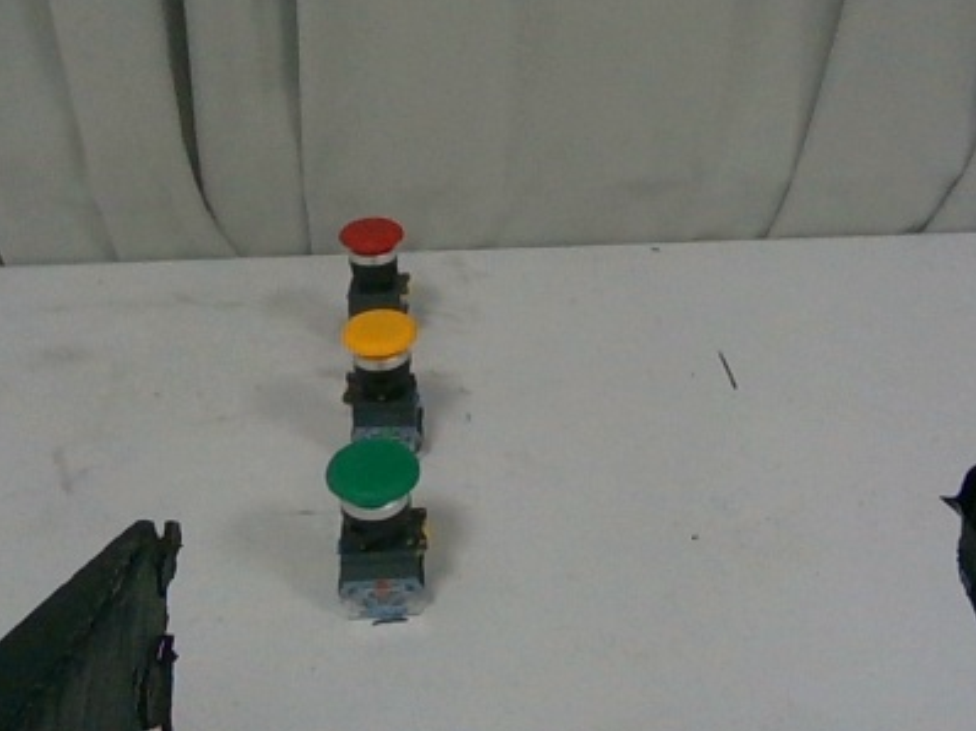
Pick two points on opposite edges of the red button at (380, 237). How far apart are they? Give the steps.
Actual size ≈ 3.7 cm
Edge pixels: (339, 237), (403, 237)
Size in the image = 403 - 339 = 64 px
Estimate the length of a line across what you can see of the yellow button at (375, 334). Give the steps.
Actual size ≈ 3.5 cm
Edge pixels: (344, 334), (415, 334)
Size in the image = 415 - 344 = 71 px
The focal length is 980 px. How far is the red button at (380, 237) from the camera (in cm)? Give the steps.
Depth = focal length × actual size / size in the image = 980 × 3.7 / 64 = 56.7 cm
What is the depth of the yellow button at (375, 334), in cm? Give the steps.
Depth = focal length × actual size / size in the image = 980 × 3.5 / 71 = 48.3 cm
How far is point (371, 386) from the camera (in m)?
0.485
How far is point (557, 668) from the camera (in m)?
0.399
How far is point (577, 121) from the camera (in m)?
0.643
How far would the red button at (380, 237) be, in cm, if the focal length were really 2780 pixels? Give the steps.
Depth = focal length × actual size / size in the image = 2780 × 3.7 / 64 = 160.7 cm
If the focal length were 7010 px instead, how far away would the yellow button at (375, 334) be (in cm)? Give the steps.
Depth = focal length × actual size / size in the image = 7010 × 3.5 / 71 = 345.6 cm
